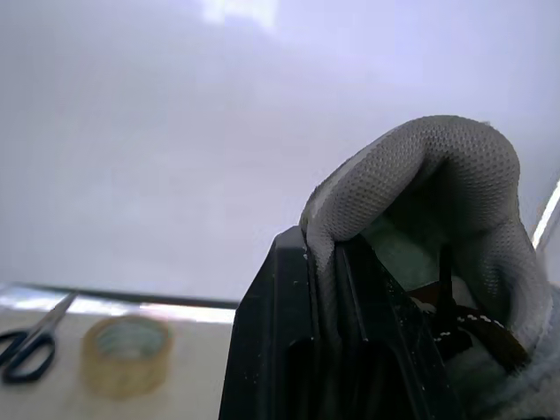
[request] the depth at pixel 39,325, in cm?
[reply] The camera is 46.5 centimeters from pixel 39,325.
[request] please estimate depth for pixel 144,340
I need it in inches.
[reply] About 17.0 inches from the camera.
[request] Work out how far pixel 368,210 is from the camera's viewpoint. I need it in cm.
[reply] About 7.3 centimeters from the camera.
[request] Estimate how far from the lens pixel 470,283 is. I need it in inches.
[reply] Roughly 3.4 inches from the viewpoint.
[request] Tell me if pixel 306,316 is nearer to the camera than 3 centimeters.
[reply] No
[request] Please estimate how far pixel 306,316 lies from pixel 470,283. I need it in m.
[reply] Around 0.050 meters.
